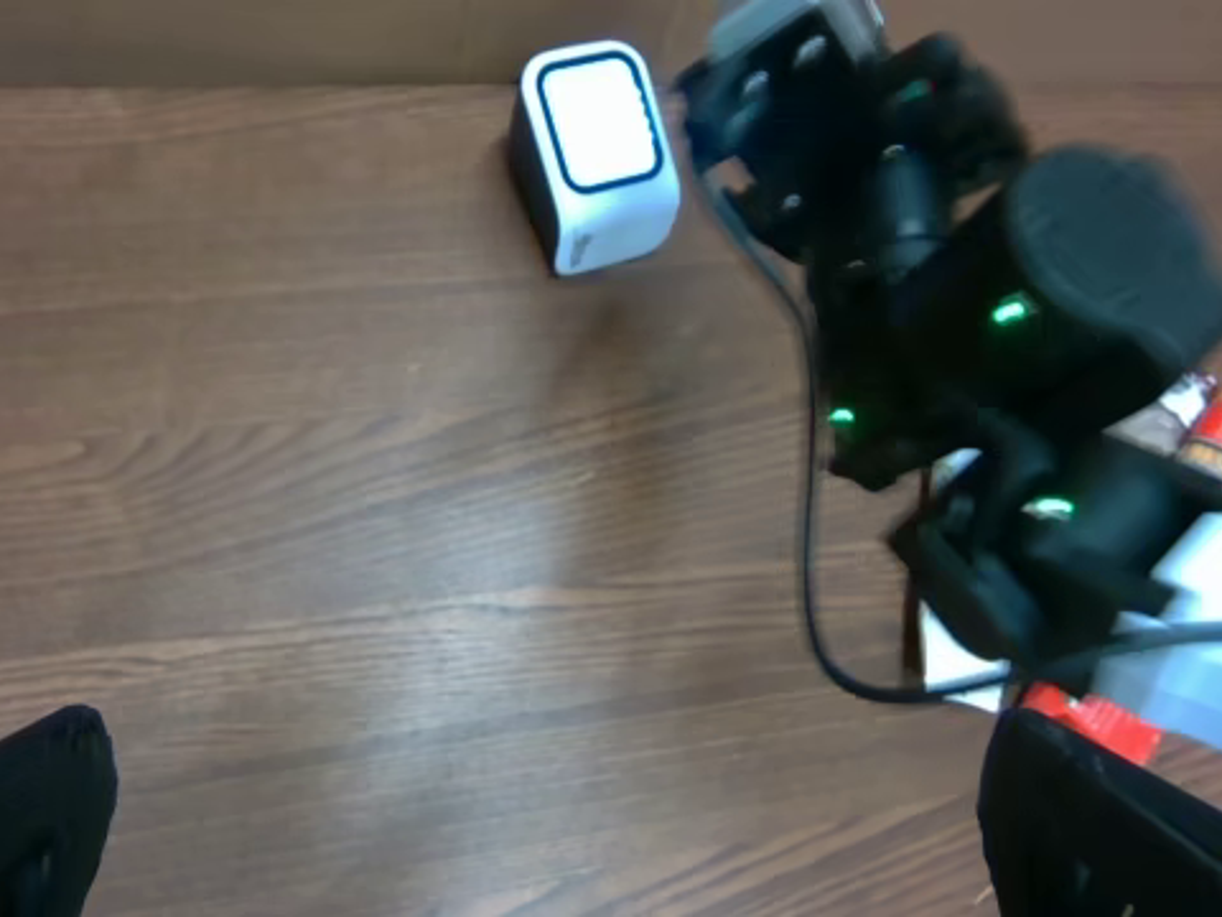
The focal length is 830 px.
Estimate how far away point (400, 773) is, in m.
0.464
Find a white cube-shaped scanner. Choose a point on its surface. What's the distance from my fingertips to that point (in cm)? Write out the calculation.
Where the fingertips would meet: pixel (525, 753), depth ≈ 9.5 cm
White cube-shaped scanner: pixel (589, 151), depth ≈ 52.6 cm
Forward = object depth - fingertip depth = 52.6 - 9.5 = 43.1 cm
Right of the fingertips ≈ 3.6 cm
Down from the fingertips ≈ -23.1 cm
Total distance = sqrt(forward^2 + right^2 + down^2) = sqrt(43.1^2 + 3.6^2 + (-23.1)^2) = 49.0 cm
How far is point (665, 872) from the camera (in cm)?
47.2
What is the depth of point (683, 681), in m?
0.508
